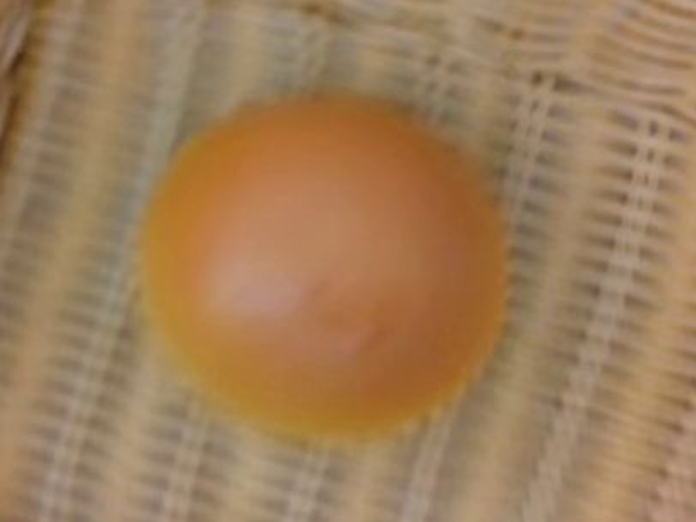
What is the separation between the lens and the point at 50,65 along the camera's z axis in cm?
22.8

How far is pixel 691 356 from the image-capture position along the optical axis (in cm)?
23.7

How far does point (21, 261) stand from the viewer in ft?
0.748

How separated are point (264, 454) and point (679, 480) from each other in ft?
0.299

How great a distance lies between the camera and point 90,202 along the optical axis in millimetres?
229

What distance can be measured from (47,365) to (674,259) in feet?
0.460

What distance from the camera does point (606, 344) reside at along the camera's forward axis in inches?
9.30

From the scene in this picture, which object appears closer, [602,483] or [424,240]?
[424,240]

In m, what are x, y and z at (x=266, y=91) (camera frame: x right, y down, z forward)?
(-0.018, -0.038, 0.233)

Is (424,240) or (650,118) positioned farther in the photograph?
(650,118)

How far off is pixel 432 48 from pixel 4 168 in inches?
3.87

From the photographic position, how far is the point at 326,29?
0.762ft

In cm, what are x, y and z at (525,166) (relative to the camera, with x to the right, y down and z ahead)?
(3.9, -2.1, 23.4)

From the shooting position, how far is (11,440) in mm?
227

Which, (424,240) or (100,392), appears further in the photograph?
(100,392)

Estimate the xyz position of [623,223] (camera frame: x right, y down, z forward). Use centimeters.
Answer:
(6.0, -0.8, 23.6)

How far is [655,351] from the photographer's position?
0.237 m

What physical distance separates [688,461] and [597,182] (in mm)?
64

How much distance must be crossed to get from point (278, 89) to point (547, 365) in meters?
0.086

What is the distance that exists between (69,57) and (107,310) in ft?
0.187

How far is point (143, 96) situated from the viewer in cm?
23.0
